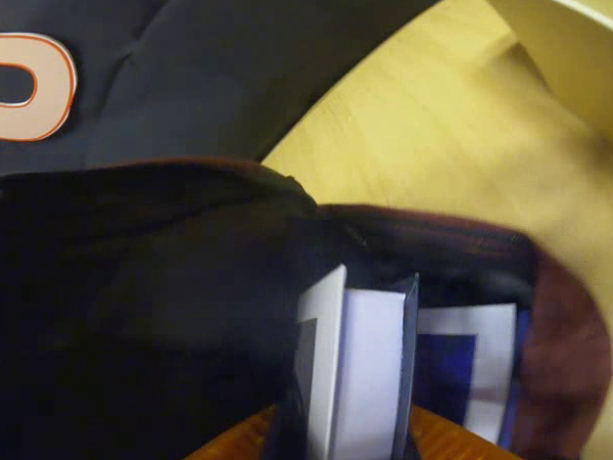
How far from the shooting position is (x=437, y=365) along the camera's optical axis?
0.583ft

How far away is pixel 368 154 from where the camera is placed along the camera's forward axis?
33.5 centimetres

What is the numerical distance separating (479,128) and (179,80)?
34.7 centimetres

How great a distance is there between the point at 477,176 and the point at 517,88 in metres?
0.104

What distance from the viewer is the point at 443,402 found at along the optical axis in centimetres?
16.5

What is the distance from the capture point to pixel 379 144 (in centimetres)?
32.7

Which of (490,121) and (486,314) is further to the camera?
(490,121)

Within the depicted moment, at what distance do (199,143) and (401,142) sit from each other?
0.892 ft

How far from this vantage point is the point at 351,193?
335 mm

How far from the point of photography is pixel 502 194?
218 mm

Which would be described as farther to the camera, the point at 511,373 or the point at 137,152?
the point at 137,152

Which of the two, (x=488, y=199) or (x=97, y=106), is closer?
(x=488, y=199)

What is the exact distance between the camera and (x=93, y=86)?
0.301 m

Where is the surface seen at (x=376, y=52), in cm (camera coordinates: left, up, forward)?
(-8.7, 27.0, 38.0)

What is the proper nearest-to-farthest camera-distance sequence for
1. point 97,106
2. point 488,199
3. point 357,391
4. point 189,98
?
point 357,391 < point 488,199 < point 97,106 < point 189,98

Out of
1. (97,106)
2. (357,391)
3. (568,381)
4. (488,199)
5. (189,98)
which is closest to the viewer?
(357,391)

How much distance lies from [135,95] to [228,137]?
157 mm

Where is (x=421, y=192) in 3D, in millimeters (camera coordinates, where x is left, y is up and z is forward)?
(-96, 39, 273)

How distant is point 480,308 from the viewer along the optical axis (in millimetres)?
172

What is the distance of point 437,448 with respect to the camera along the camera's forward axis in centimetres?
7.8

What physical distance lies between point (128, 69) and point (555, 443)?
1.773 ft

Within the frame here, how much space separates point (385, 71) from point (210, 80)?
21.9 cm

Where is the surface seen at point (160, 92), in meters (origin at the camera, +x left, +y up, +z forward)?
(0.177, 0.205, 0.364)
